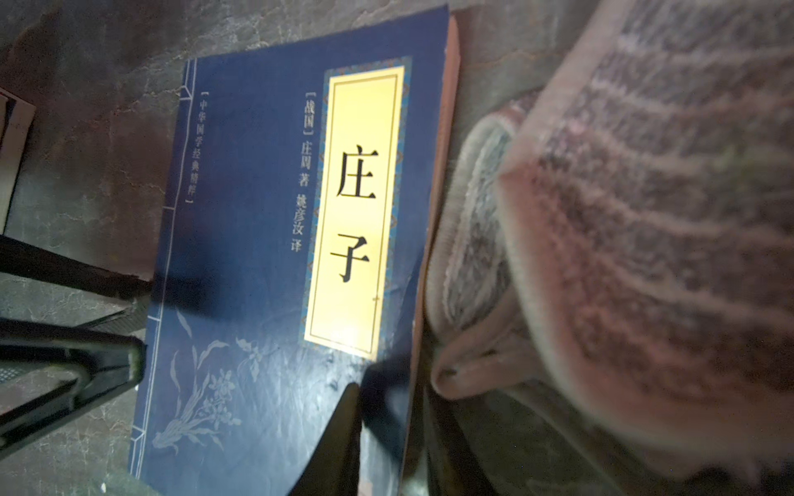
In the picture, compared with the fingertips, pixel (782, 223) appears higher.
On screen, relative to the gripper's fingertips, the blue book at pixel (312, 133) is higher.
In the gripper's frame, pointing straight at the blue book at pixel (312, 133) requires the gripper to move up.
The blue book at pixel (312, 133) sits 4 inches from the gripper's fingertips.
